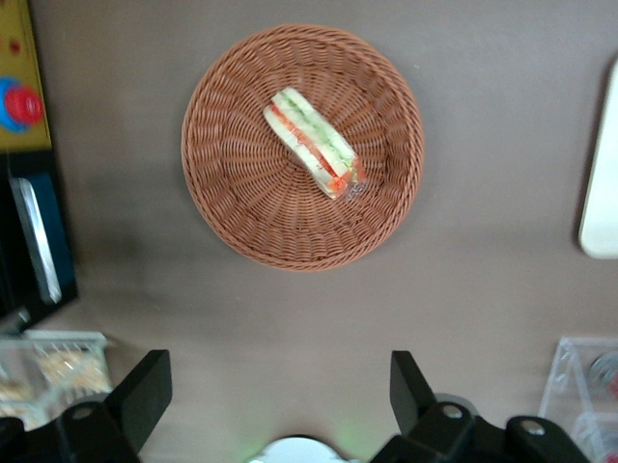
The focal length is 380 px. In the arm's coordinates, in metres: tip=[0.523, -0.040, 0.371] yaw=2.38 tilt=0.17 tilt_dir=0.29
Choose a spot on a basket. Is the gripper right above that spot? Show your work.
Basket: pixel (261, 202)
Where the gripper would land: (322, 194)
Gap right in the image: about -0.084 m
Gap up in the image: about -0.011 m
Image right, in the arm's axes = (cos(yaw), sin(yaw)) = (cos(2.38), sin(2.38)) = (-0.724, 0.690)
Image up, in the arm's axes = (-sin(yaw), cos(yaw)) = (-0.690, -0.724)
Move = gap right * image right + gap up * image up = -0.084 * (-0.724, 0.690) + (-0.011) * (-0.690, -0.724) = (0.068, -0.050) m
New position = tip + move = (0.523, -0.040) + (0.068, -0.050) = (0.591, -0.090) m
Distance to move = sqrt(0.068^2 + (-0.050)^2) = 0.084 m
Lined up (within 0.02 m)? 0.084 >= 0.02, so no
